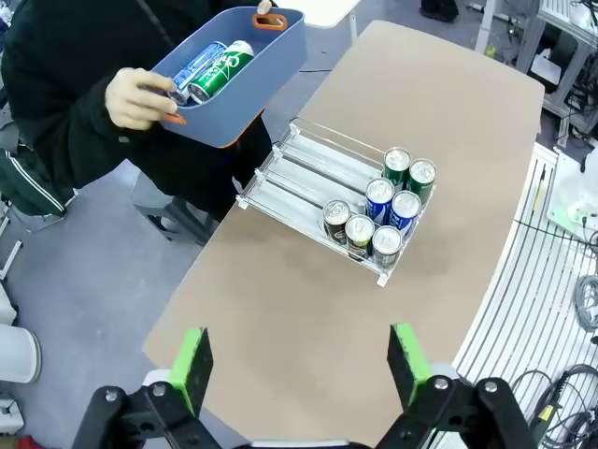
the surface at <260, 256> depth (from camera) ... 0.731 m
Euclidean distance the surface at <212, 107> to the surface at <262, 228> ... 0.359 m
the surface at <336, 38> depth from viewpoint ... 2.158 m
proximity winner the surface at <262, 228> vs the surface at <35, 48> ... The surface at <35, 48>
